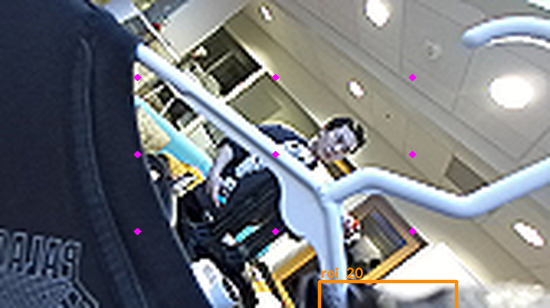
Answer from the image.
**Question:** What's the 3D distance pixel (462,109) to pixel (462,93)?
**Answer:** 0.18 m

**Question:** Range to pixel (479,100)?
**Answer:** 2.26 m

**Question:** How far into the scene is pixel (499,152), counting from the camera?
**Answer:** 2.41 m

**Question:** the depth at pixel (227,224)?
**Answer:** 1.29 m

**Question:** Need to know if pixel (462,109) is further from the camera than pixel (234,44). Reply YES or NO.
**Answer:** NO

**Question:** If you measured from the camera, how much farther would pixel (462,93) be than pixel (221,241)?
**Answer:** 1.06 m

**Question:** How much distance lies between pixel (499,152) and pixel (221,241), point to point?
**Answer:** 2.42 m

